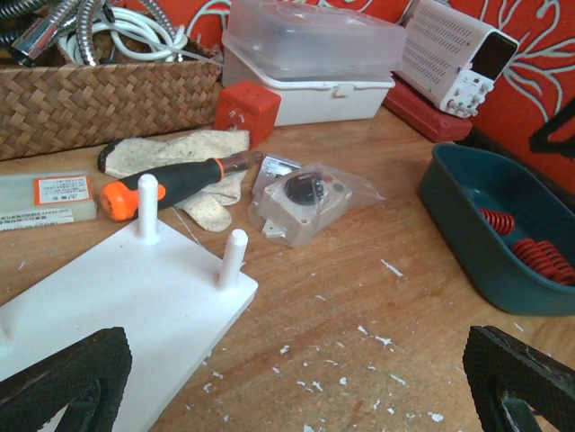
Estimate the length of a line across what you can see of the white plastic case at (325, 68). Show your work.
Actual size ~ 27.8 cm
Opposite edges: (225, 55), (392, 78)
Apparent size = sqrt((392 - 225)**2 + (78 - 55)**2) = 169 px
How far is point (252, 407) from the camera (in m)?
0.23
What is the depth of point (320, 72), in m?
0.48
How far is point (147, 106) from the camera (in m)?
0.37
